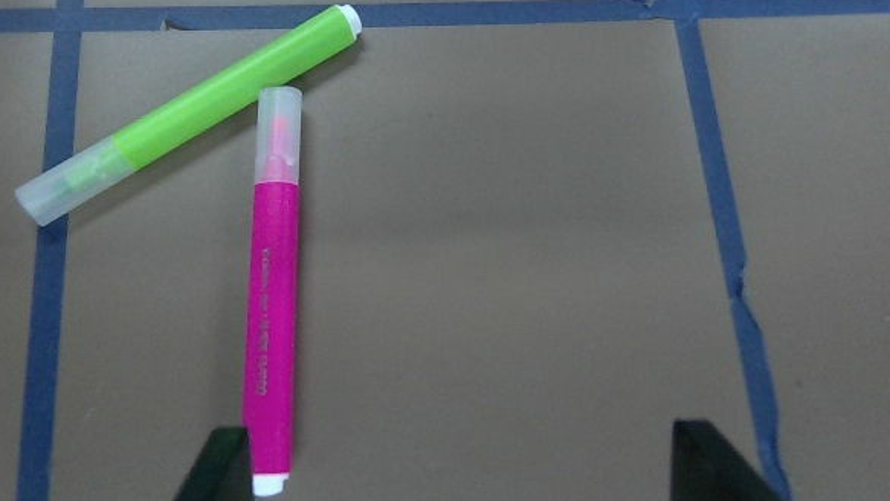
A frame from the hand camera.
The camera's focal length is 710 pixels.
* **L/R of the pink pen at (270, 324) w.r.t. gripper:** Left
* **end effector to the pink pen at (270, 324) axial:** 2.7 in
